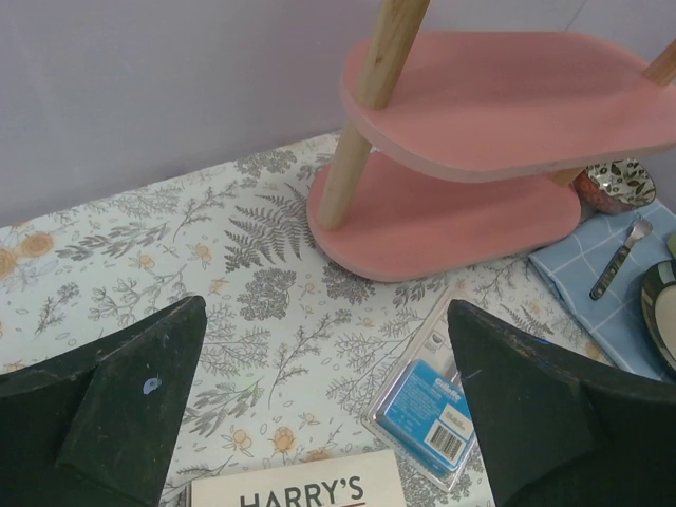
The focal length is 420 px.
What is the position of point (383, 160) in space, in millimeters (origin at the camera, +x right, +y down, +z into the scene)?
(70, -125, 534)

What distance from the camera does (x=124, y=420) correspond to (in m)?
0.092

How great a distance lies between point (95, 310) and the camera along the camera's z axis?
1.281 ft

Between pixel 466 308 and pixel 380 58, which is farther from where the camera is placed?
pixel 380 58

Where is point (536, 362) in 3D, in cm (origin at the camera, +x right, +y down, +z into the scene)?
(4.4, 2.2, 8.8)

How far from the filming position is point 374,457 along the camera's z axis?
13.45 inches

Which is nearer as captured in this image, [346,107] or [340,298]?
[346,107]

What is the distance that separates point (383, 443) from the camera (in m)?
0.382

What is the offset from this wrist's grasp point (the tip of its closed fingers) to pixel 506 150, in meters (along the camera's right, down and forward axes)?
(0.143, -0.103, 0.180)

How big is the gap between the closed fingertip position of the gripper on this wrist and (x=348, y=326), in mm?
292

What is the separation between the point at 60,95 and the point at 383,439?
16.66 inches

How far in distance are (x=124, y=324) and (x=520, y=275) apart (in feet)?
1.498

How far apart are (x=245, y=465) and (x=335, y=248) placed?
0.224m

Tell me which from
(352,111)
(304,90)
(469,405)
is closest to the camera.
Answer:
(469,405)

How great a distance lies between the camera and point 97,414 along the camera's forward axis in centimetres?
8.1

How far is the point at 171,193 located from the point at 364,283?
245mm

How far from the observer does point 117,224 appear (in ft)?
1.450

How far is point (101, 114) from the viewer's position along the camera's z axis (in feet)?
1.289

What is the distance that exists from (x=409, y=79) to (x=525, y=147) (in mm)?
112

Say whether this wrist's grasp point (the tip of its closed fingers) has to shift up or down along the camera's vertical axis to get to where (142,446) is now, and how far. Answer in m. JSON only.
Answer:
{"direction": "down", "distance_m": 0.028}

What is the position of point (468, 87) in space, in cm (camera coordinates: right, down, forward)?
(12.3, -15.1, 36.6)

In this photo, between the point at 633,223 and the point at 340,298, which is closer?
the point at 340,298

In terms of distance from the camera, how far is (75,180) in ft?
1.418

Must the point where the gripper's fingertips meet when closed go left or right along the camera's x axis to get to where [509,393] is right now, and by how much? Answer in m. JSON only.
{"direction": "right", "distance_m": 0.045}

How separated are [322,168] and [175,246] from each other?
7.74 inches

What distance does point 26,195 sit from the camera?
1.353 ft

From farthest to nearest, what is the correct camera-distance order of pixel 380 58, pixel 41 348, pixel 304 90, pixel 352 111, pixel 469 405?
pixel 304 90 → pixel 41 348 → pixel 352 111 → pixel 380 58 → pixel 469 405
